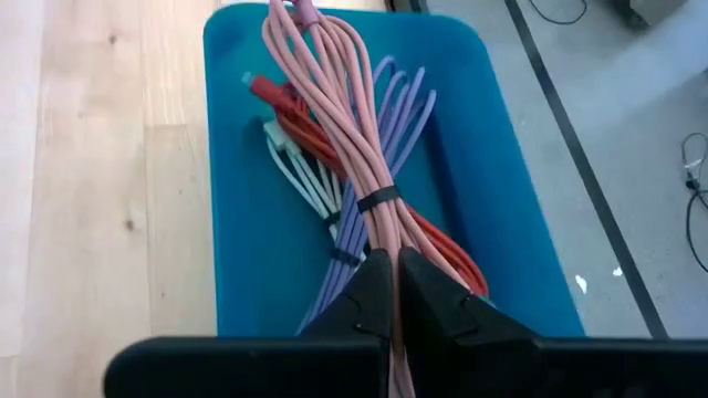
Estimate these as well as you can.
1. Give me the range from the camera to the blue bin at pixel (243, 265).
174 mm
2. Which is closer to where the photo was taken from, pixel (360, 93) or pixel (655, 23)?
Pixel (360, 93)
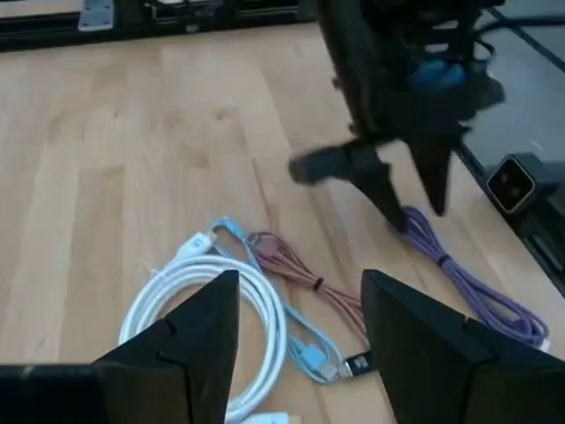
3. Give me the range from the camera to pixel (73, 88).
503 mm
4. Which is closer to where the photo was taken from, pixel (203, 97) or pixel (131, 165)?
Pixel (131, 165)
